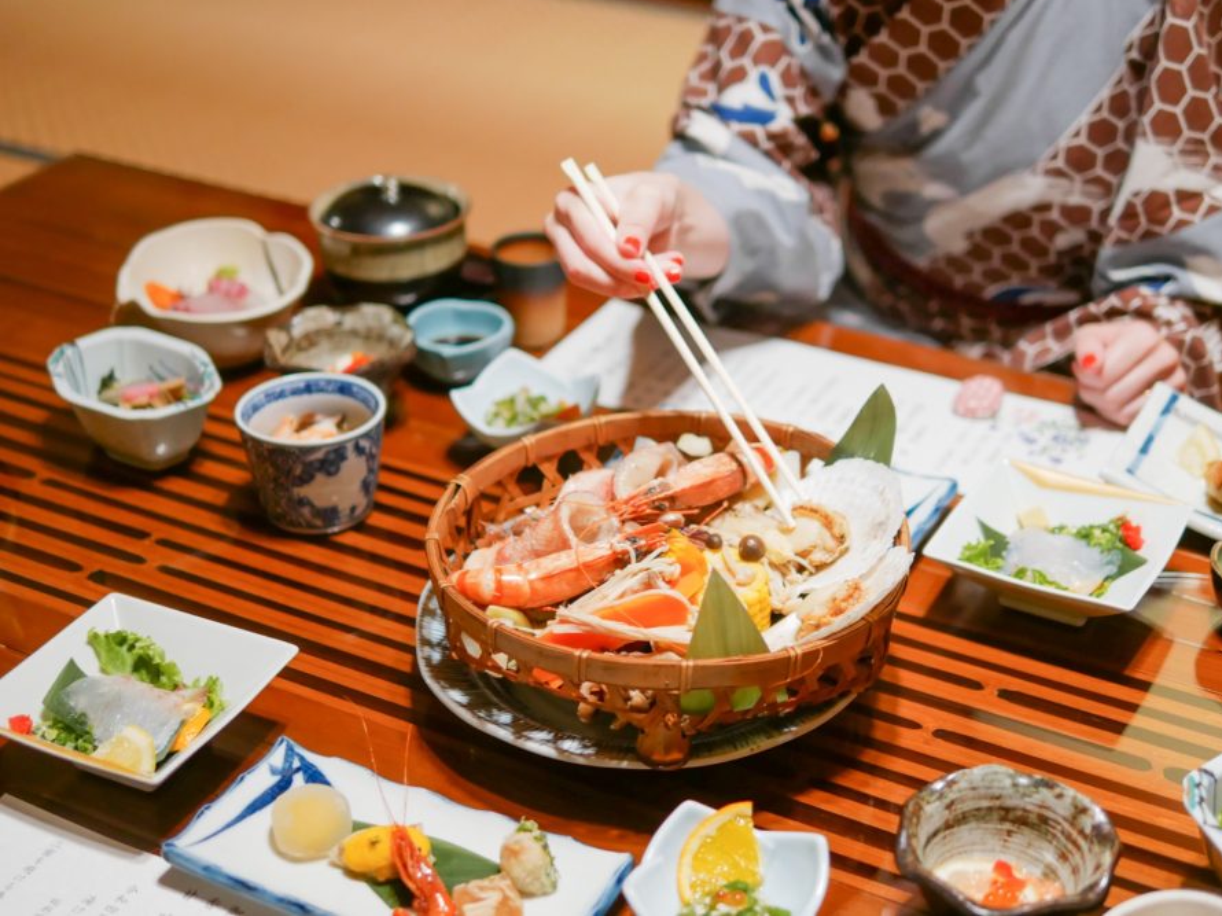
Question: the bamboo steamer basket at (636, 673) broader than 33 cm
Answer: No

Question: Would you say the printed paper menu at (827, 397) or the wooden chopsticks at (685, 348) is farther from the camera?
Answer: printed paper menu

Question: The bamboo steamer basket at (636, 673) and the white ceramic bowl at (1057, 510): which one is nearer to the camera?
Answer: bamboo steamer basket

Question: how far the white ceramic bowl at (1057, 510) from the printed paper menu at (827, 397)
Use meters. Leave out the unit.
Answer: 0.201

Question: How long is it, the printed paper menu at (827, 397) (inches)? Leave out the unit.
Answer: 13.7

